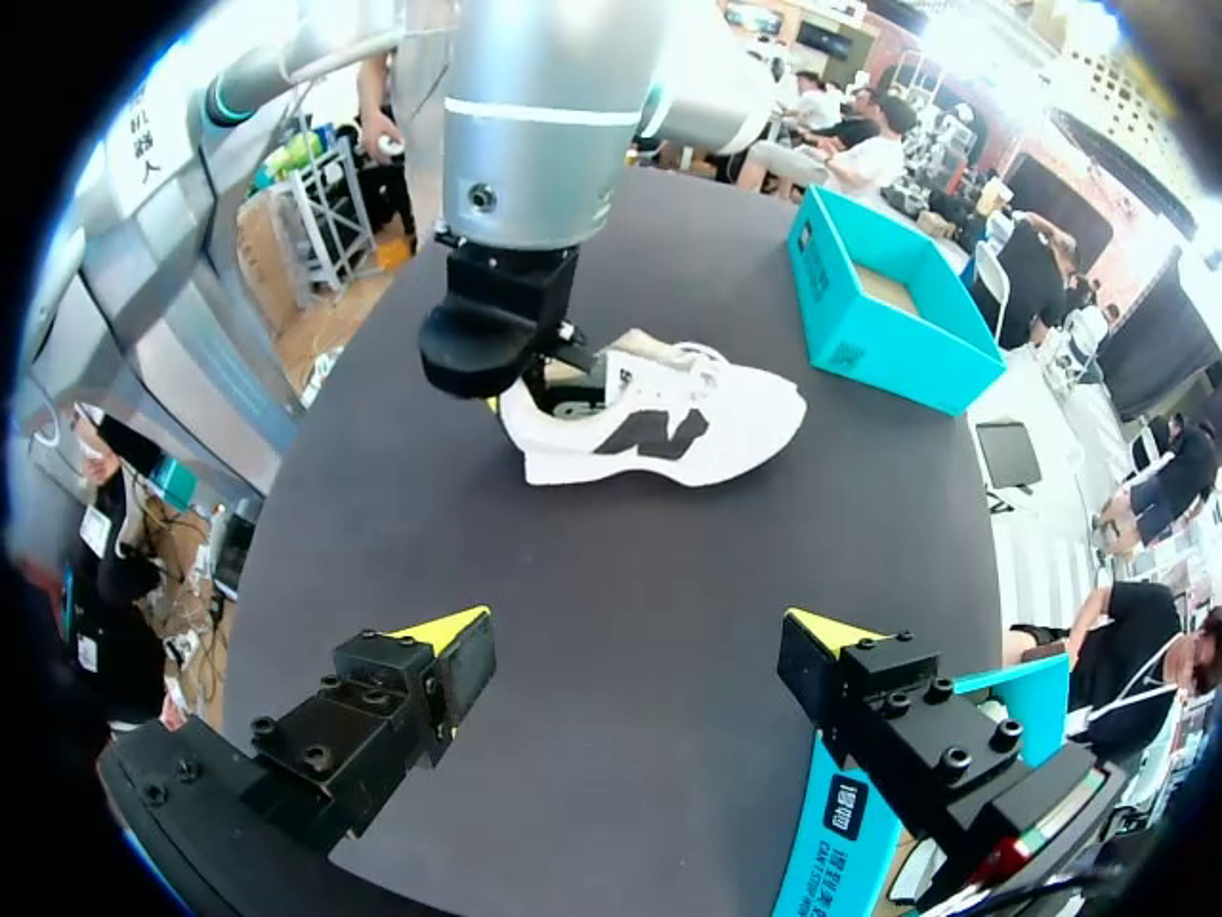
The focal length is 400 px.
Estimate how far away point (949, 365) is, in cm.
42.8
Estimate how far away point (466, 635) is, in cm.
9.0
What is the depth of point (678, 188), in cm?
72.2
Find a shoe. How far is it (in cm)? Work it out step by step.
Pixel: (694, 419)
Edge pixels: (651, 472), (652, 338)
Span in the image = sqrt((652 - 651)^2 + (472 - 338)^2) = 134 px
Real span: about 12.0 cm
Distance = focal length * real span / span in the image = 400 * 12.0 / 134 = 35.8 cm
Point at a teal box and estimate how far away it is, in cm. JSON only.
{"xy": [936, 358], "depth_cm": 42.6}
